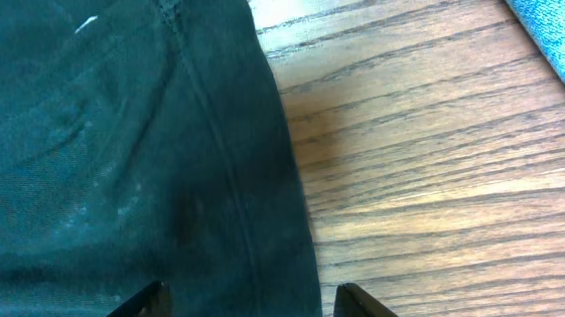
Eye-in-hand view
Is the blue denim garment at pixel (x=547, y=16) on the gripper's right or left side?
Right.
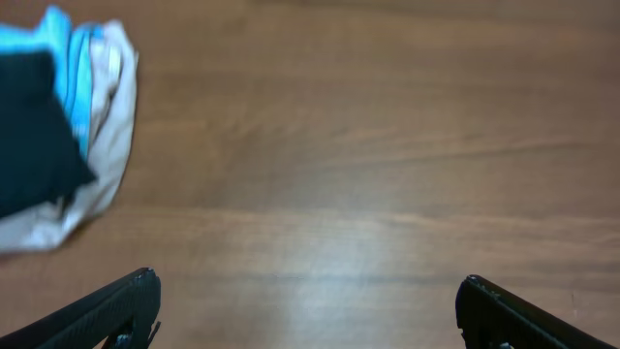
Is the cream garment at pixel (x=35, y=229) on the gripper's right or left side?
Left.
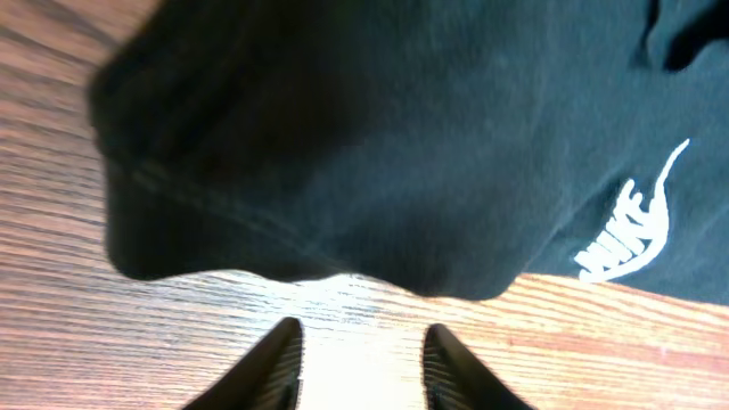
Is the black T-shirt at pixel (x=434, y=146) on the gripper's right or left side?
Right.
